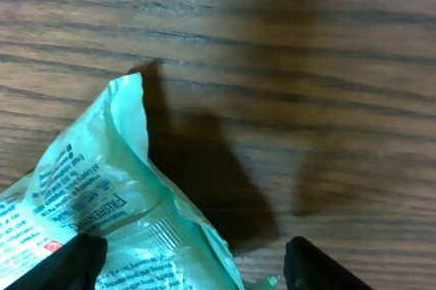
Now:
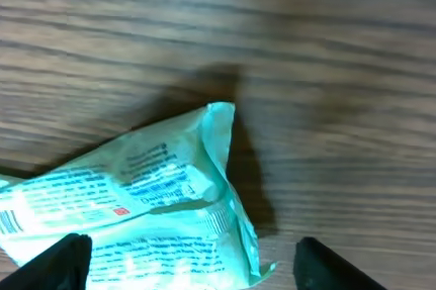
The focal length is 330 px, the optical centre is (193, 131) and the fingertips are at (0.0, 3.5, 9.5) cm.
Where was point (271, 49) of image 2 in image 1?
[254, 86]
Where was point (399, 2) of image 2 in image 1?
[406, 33]
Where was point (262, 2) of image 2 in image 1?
[245, 32]
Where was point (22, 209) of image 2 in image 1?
out of view
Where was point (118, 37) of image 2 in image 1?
[74, 71]
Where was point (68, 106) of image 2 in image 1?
[17, 150]
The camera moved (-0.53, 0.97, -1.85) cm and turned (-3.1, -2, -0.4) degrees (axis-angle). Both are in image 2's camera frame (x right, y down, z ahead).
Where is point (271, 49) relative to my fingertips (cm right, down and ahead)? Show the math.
Same point in image 1: (254, 86)
Lens distortion: small
With the camera's turn undone = (254, 86) rotated by (3.1, 2, 0.4) degrees = (267, 68)
Parallax in y = 68 - 49 = 19 px
Pixels from centre = 68 - 131 = -63 px
Depth = (focal length * move down - pixels from centre * move ahead) / parallax = (330 * 0.97 - (-63) * (-1.85)) / 19 = (320.1 - 116.55) / 19 = 203.55 / 19 = 10.7 cm
Right of the camera = (x - centre x) * depth / focal length = (271 - 193) * 10.7 / 330 = 2.5 cm
Down from the camera = (y - centre y) * depth / focal length = (49 - 131) * 10.7 / 330 = -2.7 cm
From the fingertips = (right, down, depth) - fingertips = (2.5, -2.7, 10.7) - (0.0, 3.5, 9.5) = (2.5, -6.2, 1.2) cm
If I closed now, would that point be between the fingertips? no
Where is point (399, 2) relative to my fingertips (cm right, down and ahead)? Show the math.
Same point in image 1: (406, 33)
Lens distortion: small
With the camera's turn undone = (406, 33) rotated by (3.1, 2, 0.4) degrees = (428, 12)
Parallax in x = 428 - 399 = 29 px
Pixels from centre = 428 - 193 = 235 px
Depth = (focal length * move right - pixels from centre * move ahead) / parallax = (330 * (-0.53) - 235 * (-1.85)) / 29 = (-174.9 - (-434.75)) / 29 = 259.85 / 29 = 9.0 cm
Right of the camera = (x - centre x) * depth / focal length = (399 - 193) * 9.0 / 330 = 5.6 cm
Down from the camera = (y - centre y) * depth / focal length = (2 - 131) * 9.0 / 330 = -3.5 cm
From the fingertips = (right, down, depth) - fingertips = (5.6, -3.5, 9.0) - (0.0, 3.5, 9.5) = (5.6, -7.0, -0.5) cm
If I closed now, would that point be between the fingertips? no
